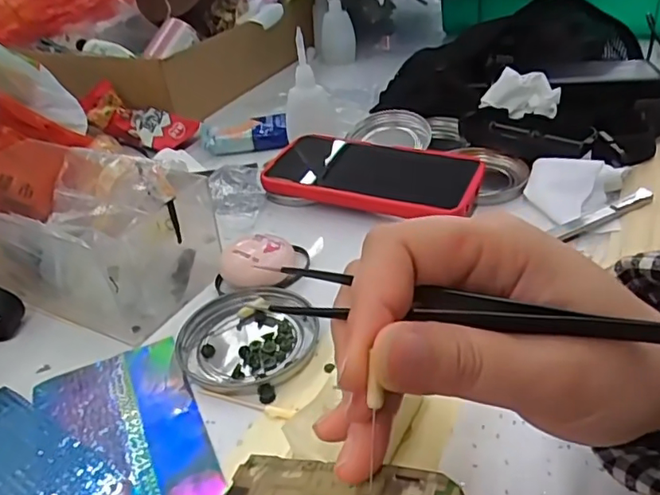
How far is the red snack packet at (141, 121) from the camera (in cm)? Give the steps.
Edges: (82, 98), (188, 145)
Physical size ≈ 11.6 cm
Size in pixels = √((188 - 82)² + (145 - 98)²) = 116 px
Focal length ≈ 570 px
Distance = focal length · physical size / size in pixels = 570 · 11.6 / 116 = 57.0 cm
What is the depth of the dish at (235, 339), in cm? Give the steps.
Edges: (176, 338), (319, 338)
Physical size ≈ 8.3 cm
Size in pixels = 319 - 176 = 143 px
Distance = focal length · physical size / size in pixels = 570 · 8.3 / 143 = 33.1 cm
